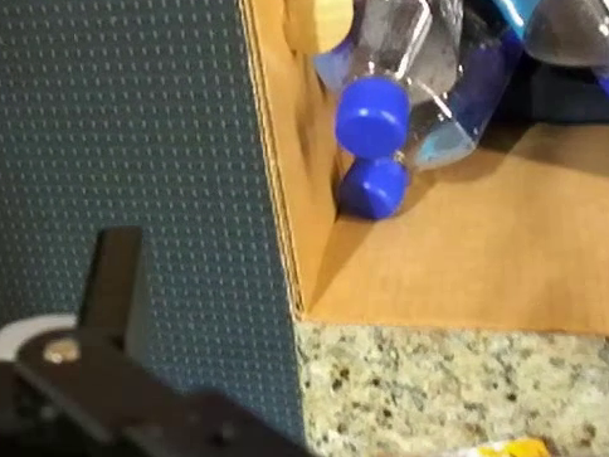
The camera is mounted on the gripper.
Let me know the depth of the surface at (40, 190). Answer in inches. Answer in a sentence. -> The z-distance from the camera to the surface at (40, 190) is 68.4 inches.
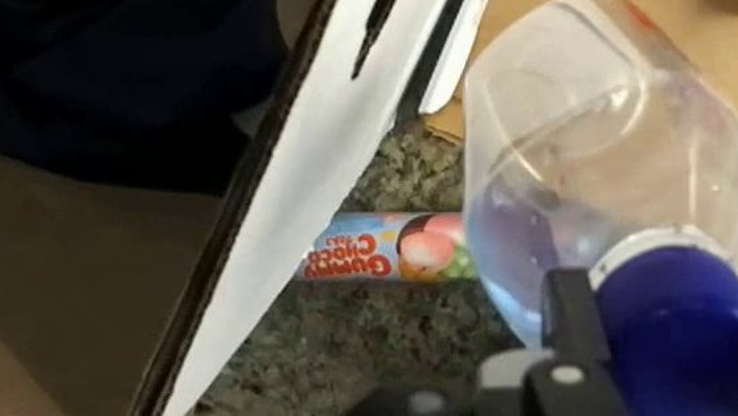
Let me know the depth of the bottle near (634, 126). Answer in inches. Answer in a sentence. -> The z-distance from the camera to the bottle near (634, 126) is 7.3 inches.
